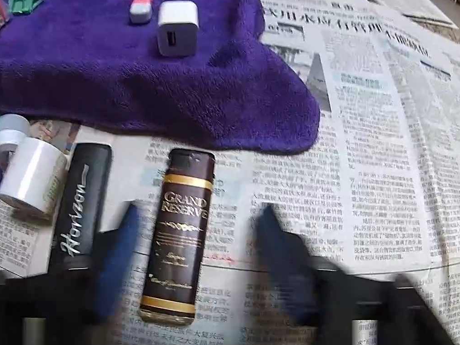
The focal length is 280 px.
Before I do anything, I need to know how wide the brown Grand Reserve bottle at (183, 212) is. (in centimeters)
2.1 centimeters.

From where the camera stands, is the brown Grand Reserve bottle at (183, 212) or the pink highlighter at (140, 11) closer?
The brown Grand Reserve bottle.

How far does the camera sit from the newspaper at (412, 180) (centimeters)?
13.3 centimeters.

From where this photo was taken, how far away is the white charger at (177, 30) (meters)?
0.163 meters.

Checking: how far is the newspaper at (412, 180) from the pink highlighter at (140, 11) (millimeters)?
221 millimeters.

